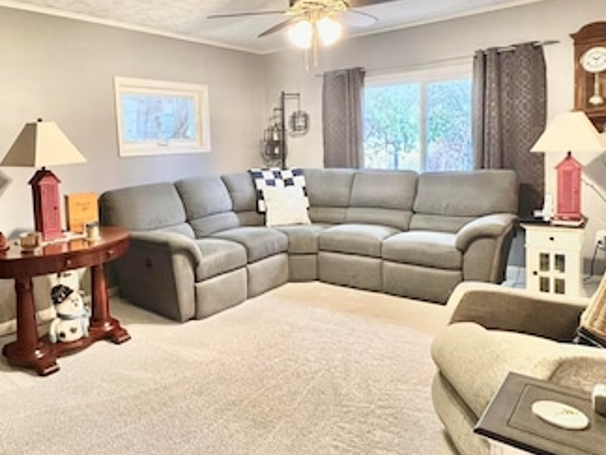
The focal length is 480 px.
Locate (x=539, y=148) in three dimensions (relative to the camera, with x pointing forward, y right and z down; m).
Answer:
(3.80, 1.55, -0.57)

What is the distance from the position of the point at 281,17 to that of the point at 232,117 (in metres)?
1.50

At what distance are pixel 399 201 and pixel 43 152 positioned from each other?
339 cm

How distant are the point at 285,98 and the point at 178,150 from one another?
168 cm

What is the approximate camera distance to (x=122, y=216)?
147 inches

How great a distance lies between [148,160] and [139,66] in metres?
0.87

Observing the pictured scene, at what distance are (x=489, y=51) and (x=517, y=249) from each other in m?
1.80

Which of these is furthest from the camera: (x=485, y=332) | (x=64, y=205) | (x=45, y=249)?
(x=64, y=205)

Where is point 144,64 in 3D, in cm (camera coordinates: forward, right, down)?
(417, -147, -151)

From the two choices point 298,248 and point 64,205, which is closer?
point 64,205

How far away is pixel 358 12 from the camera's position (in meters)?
4.14

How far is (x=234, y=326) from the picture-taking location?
3.50 meters

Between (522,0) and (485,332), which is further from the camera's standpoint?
(522,0)

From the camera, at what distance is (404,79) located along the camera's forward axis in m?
5.19

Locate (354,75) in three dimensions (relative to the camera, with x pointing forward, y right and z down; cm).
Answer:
(526, 48, -162)

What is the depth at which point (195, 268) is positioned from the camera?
354 cm

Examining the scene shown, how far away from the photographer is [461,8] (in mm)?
4542

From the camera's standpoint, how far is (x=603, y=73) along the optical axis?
434 cm

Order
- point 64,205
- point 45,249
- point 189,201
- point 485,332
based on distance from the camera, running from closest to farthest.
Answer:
point 485,332
point 45,249
point 64,205
point 189,201

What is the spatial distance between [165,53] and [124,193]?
1541 mm

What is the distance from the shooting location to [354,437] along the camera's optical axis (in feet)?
7.58

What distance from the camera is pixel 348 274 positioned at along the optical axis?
4496 mm

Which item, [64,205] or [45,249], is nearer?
[45,249]
